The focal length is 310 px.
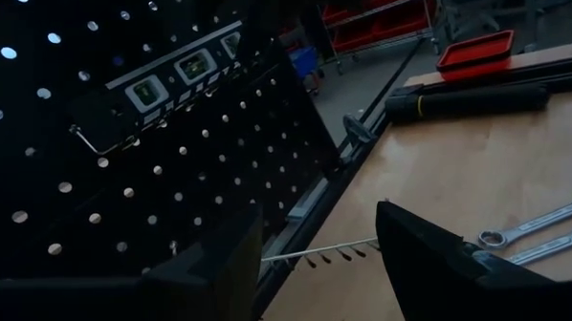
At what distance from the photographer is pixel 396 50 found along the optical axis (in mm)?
3632

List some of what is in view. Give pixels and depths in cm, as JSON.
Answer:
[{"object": "bar", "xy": [161, 85], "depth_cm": 27.2}, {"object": "wrenches", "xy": [539, 224], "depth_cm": 27.1}]

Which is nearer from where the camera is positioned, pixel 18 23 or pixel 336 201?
pixel 18 23

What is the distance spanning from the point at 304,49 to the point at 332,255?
3.245 meters

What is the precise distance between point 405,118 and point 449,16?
3194mm

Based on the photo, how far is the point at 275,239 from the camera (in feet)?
1.244

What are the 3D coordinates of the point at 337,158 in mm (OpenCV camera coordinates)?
(81, -4, 486)

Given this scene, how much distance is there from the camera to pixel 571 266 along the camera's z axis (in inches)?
9.21

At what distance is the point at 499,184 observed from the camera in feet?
1.088

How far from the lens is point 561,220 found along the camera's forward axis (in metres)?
0.267

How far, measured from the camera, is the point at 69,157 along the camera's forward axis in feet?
0.791

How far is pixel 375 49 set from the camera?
3.707 meters

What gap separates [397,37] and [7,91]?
3519 mm

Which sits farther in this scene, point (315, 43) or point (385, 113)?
point (315, 43)

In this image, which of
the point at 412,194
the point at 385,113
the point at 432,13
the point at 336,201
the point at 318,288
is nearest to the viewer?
the point at 318,288

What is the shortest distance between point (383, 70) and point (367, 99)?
2.372 feet

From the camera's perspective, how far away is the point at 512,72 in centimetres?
48.7

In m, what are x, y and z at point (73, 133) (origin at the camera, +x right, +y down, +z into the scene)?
(-0.166, -0.021, 0.244)
